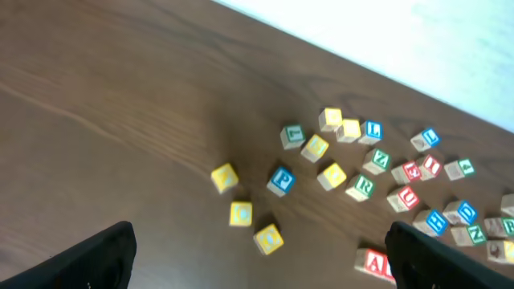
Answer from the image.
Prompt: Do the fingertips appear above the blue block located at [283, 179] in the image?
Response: no

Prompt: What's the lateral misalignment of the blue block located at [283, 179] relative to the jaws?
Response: 3.7 centimeters right

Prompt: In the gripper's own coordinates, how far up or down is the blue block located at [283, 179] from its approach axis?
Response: 14.8 centimeters down

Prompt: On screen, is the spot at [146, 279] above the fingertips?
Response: no

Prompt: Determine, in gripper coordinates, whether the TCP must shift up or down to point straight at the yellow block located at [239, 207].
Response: down

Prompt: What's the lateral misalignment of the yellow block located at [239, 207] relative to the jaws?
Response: 2.7 centimeters left

